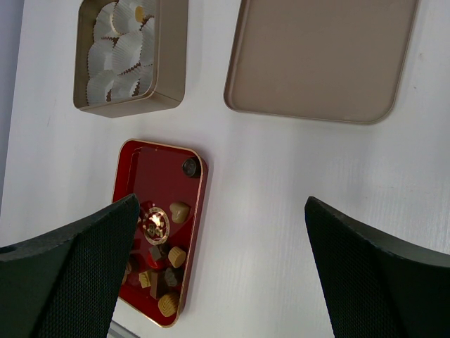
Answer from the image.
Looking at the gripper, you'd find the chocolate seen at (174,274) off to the left in this shot.
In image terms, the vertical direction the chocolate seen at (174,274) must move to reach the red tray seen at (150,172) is up.
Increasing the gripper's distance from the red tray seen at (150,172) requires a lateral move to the right.
